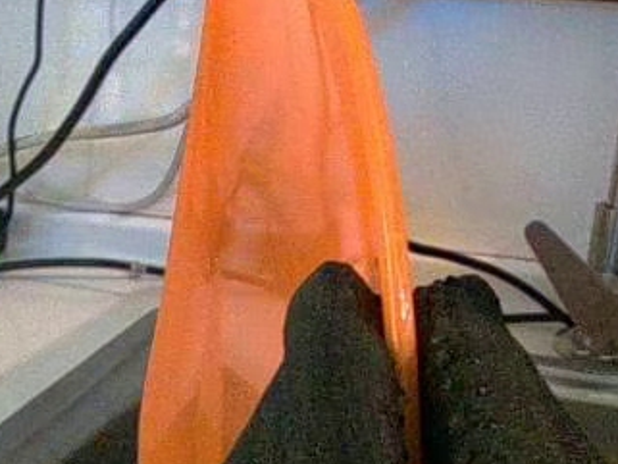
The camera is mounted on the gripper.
| depth reading for the surface at (231, 176) | 0.20 m |
| the surface at (497, 345)–the surface at (420, 16) distance | 0.41 m |
| the surface at (497, 345) depth from viewpoint | 0.08 m |
| viewer distance to the surface at (386, 432) | 0.06 m |
| camera-to-surface at (540, 399) distance | 0.07 m |
